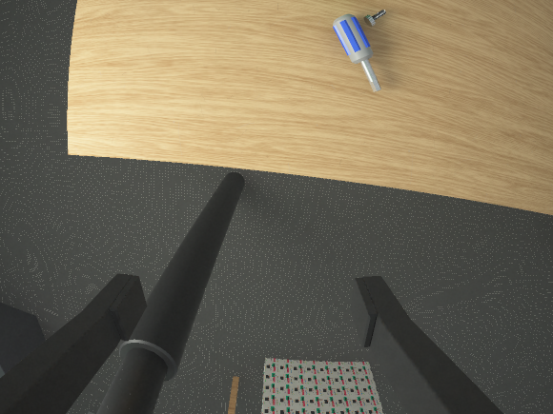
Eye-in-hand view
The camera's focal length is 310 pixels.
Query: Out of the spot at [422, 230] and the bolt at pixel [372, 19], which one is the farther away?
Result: the spot at [422, 230]
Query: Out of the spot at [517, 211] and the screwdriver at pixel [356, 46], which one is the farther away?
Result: the spot at [517, 211]
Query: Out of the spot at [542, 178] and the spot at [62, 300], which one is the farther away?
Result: the spot at [62, 300]
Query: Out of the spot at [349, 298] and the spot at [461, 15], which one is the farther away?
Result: the spot at [349, 298]
